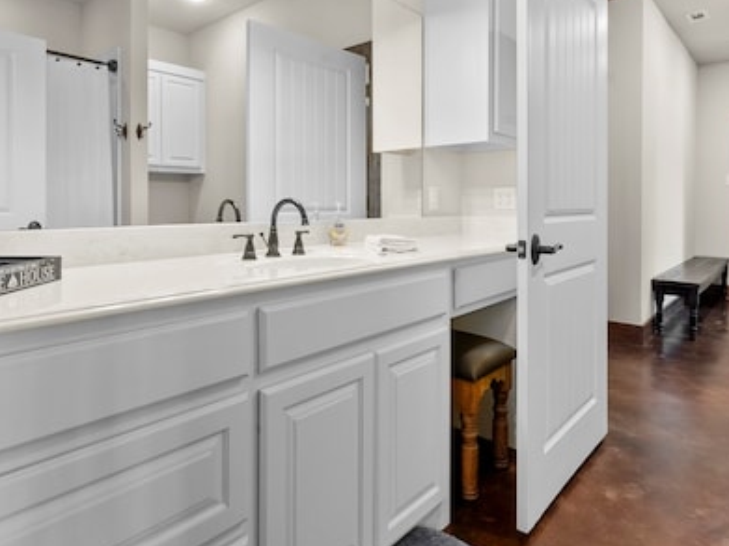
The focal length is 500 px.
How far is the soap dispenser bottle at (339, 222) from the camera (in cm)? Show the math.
Endpoints: (338, 202), (338, 246)
Actual span ≈ 17.0 cm
Span in the image = 246 - 202 = 44 px
Distance = focal length × actual span / span in the image = 500 × 17.0 / 44 = 193.2 cm
